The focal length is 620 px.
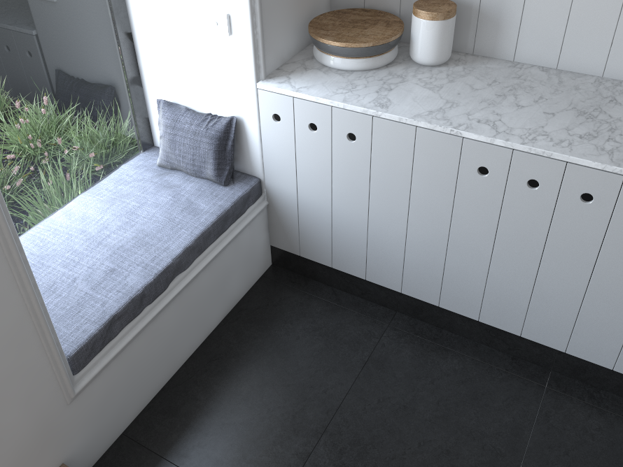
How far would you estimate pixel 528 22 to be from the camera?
217cm

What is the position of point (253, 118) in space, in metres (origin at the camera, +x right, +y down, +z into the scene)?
(-0.22, -0.44, 2.32)

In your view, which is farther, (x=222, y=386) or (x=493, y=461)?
(x=222, y=386)

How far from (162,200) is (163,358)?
590 mm

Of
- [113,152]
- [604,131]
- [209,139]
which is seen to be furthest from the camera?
[113,152]

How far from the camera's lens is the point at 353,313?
2.54 meters

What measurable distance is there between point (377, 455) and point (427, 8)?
1528 millimetres

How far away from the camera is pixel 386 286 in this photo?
2.47 meters

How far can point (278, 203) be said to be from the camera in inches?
98.9

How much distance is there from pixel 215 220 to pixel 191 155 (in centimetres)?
32

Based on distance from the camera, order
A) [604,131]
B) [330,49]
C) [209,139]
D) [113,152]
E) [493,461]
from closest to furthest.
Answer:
1. [604,131]
2. [493,461]
3. [330,49]
4. [209,139]
5. [113,152]

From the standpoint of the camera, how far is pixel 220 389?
2.27 m

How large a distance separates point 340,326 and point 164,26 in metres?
1.35

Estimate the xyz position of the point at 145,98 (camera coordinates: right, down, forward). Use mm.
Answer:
(-703, -571, 2557)

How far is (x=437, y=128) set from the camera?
1941 millimetres

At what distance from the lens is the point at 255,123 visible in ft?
7.63

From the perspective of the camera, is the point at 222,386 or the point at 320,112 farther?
the point at 222,386

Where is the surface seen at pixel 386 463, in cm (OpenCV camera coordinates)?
(24, 73, 204)

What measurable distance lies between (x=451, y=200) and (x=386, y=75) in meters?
0.52

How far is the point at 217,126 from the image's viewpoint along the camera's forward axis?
2.35 m

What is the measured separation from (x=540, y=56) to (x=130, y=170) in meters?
1.65

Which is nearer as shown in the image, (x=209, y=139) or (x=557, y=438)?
(x=557, y=438)

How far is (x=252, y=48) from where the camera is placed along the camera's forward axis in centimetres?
213
